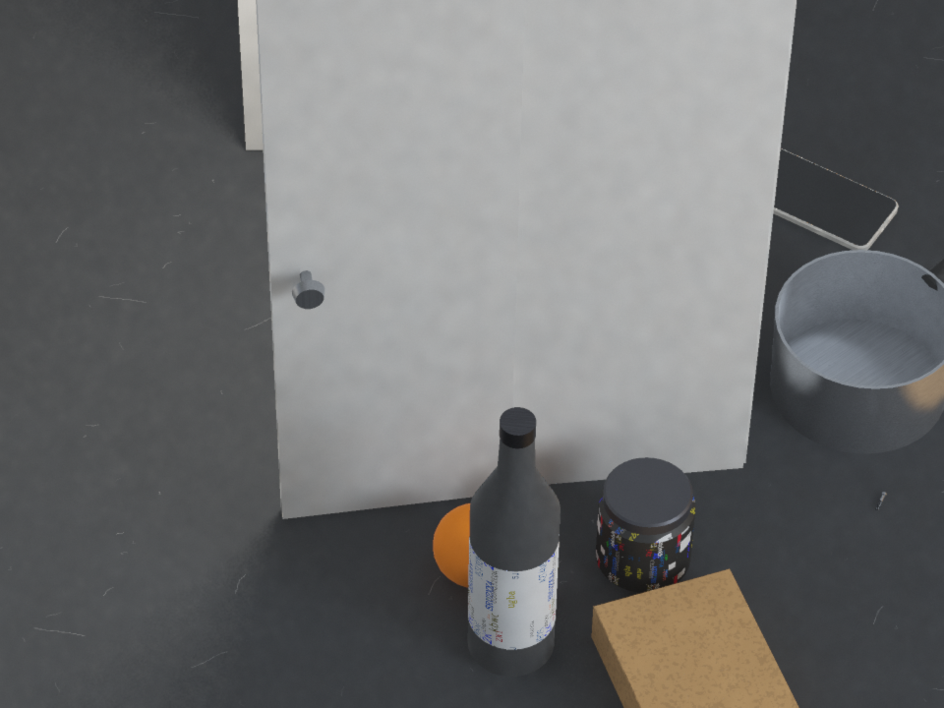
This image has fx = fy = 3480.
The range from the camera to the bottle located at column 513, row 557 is 2.9 m.
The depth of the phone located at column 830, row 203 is 3.4 m.
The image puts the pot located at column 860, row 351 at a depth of 3.3 m.
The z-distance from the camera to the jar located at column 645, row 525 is 3.0 m.
